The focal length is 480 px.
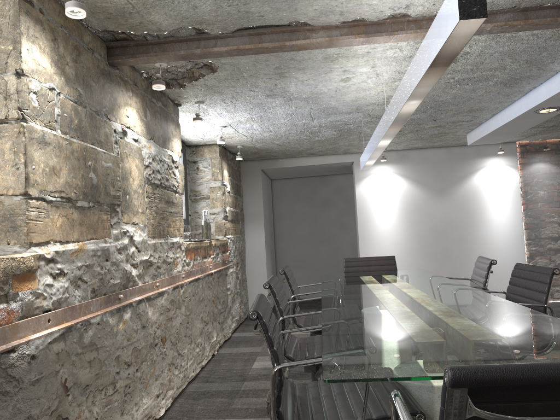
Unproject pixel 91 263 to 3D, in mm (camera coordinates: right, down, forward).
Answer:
(-859, 242, 2205)

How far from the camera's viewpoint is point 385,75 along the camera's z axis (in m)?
3.36

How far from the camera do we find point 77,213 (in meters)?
2.14

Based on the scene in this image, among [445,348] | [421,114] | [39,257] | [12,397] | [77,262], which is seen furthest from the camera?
[421,114]

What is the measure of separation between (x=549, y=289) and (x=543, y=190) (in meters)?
3.77

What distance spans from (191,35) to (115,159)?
30.1 inches

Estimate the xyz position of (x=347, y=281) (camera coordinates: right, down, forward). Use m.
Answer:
(0.50, 0.54, 3.62)

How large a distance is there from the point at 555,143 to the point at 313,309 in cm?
367

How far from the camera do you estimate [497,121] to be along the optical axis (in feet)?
15.6

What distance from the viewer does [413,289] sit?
297 centimetres

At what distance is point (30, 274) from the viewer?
1734mm

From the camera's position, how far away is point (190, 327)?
12.3 feet

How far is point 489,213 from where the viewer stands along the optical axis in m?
6.51

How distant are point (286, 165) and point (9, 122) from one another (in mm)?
5114

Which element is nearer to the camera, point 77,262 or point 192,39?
point 77,262

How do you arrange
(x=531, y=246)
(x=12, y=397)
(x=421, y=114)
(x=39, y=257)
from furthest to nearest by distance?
(x=531, y=246) > (x=421, y=114) > (x=39, y=257) > (x=12, y=397)

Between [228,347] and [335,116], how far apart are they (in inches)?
97.3

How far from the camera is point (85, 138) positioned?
225 cm

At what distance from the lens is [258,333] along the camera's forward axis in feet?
5.70

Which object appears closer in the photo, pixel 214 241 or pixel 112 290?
pixel 112 290

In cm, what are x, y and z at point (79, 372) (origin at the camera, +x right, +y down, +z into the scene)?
(-85, 69, 205)

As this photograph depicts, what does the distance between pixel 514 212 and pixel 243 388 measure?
4.70m
